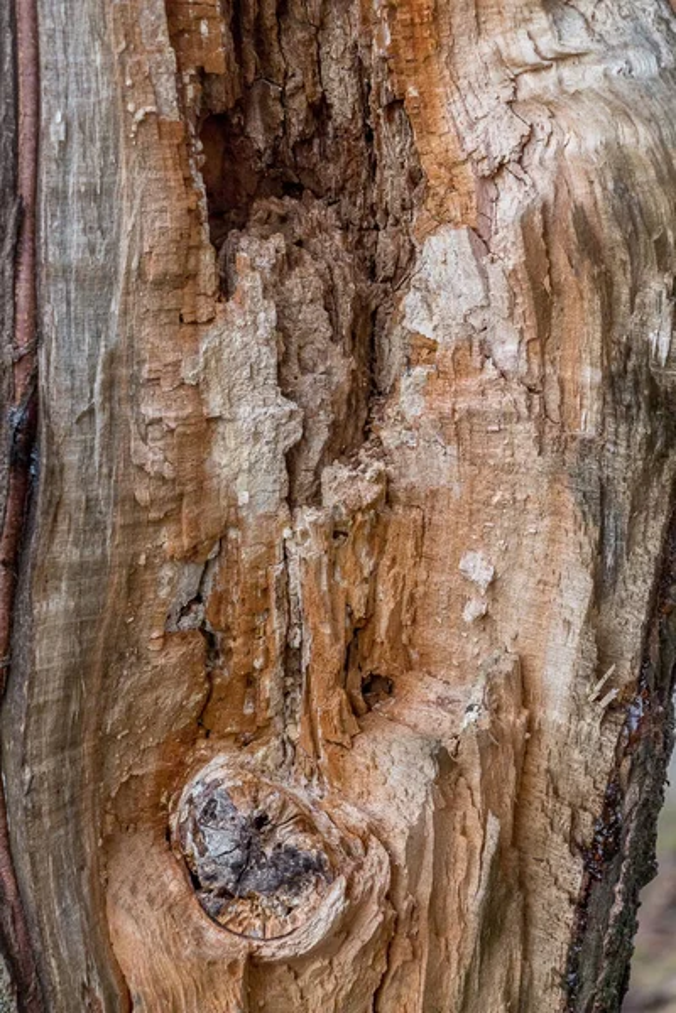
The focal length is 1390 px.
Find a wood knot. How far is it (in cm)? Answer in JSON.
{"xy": [252, 853], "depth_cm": 53.2}
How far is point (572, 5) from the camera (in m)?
0.565
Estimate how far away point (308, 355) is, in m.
0.568
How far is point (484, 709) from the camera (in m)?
0.562
